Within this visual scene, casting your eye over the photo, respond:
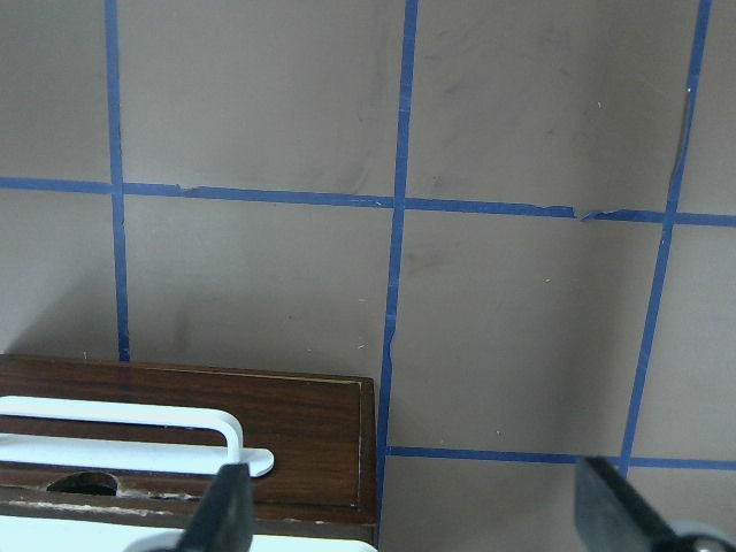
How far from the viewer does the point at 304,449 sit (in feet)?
1.211

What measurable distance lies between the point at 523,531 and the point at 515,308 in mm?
236

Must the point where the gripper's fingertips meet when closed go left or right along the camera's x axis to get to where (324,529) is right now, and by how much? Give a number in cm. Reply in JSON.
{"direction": "left", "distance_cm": 3.9}

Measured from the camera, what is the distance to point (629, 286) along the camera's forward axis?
481 mm

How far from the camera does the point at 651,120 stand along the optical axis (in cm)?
45.0

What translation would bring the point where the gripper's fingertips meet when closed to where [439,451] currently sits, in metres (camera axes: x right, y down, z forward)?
(0.053, 0.113, 0.356)

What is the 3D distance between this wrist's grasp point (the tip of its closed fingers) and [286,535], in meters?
0.172

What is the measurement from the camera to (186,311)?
48.5 centimetres

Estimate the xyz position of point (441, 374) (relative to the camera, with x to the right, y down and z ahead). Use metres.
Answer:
(0.062, 0.095, 0.499)

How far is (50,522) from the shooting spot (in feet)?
0.959

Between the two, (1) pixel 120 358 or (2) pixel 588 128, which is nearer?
(2) pixel 588 128

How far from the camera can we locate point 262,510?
303 millimetres

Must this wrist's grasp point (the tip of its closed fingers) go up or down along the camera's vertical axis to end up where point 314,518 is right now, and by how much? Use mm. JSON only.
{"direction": "down", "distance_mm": 79}

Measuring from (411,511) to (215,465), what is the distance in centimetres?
26.8

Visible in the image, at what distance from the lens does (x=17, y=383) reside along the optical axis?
43.8 cm

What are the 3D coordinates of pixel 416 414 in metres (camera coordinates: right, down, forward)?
(0.040, 0.135, 0.508)

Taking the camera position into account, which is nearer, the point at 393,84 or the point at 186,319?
the point at 393,84

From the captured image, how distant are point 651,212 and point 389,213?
9.07 inches

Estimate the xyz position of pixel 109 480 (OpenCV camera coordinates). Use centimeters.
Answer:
(-16.1, 12.6, 32.2)

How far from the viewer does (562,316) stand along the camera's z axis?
48.7cm

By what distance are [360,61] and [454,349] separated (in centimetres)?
26.6

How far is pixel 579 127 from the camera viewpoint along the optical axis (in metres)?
0.451

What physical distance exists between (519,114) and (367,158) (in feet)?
0.436

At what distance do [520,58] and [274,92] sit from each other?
0.206 m
